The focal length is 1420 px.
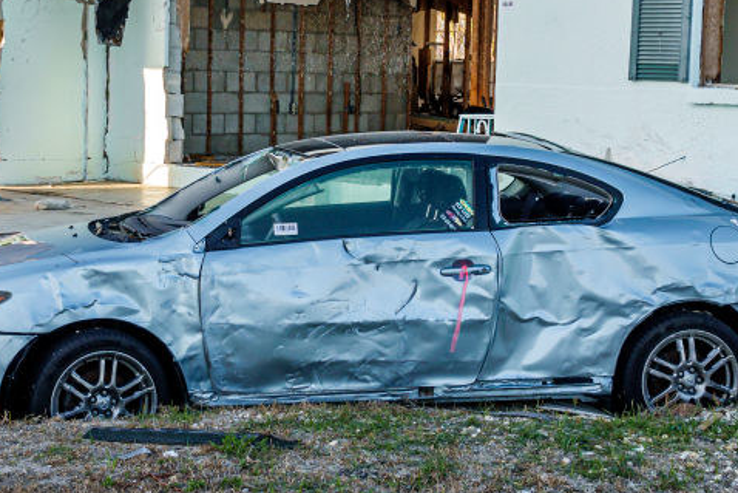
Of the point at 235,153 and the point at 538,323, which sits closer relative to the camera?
the point at 538,323

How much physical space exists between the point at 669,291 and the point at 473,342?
996 millimetres

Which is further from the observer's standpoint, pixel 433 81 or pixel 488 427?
pixel 433 81

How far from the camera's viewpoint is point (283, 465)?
574cm

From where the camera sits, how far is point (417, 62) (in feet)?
65.4

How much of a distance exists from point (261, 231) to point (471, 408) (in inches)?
54.5

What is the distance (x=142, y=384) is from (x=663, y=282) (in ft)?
8.30

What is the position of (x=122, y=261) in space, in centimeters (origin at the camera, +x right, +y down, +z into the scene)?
(-111, 7, 636)

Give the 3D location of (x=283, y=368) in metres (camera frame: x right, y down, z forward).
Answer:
(-0.40, 0.56, 6.55)

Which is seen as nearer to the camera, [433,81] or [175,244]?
[175,244]

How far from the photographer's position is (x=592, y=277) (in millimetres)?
6877

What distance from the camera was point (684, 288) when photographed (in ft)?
22.9

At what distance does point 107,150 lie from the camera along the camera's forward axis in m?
15.4

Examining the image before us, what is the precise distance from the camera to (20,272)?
20.7ft

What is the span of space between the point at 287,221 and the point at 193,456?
1360 mm

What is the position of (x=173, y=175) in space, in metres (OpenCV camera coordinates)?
(-2.07, -0.75, 15.00)

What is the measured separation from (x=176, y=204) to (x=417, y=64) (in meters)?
13.0

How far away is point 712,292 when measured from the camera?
7014mm

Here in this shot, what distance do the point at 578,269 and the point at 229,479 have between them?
2.21 m

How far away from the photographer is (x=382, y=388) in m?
6.70

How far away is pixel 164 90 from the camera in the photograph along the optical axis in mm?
15004
